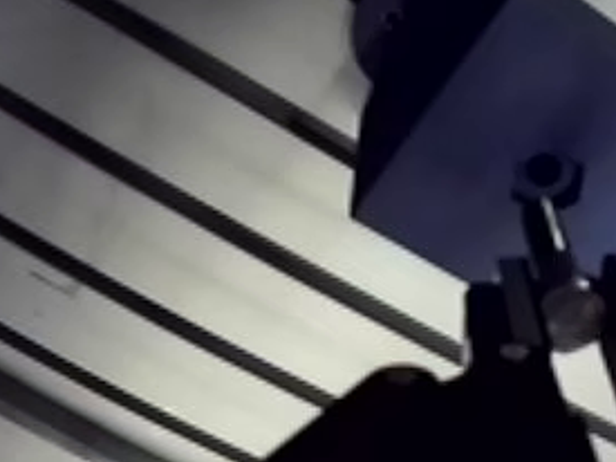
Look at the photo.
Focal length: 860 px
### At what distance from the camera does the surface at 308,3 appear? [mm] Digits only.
269

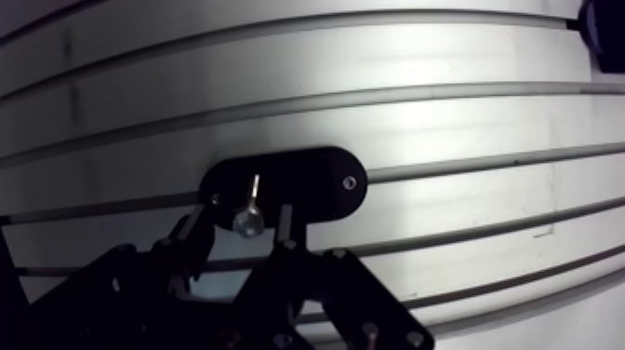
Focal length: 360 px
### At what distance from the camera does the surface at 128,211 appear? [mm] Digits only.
230

